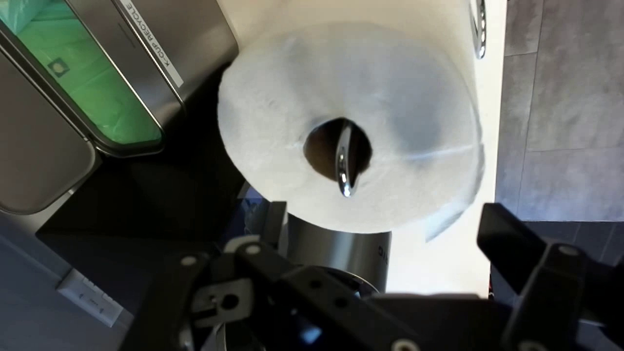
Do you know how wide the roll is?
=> About 14.0 cm
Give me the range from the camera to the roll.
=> About 16.4 cm
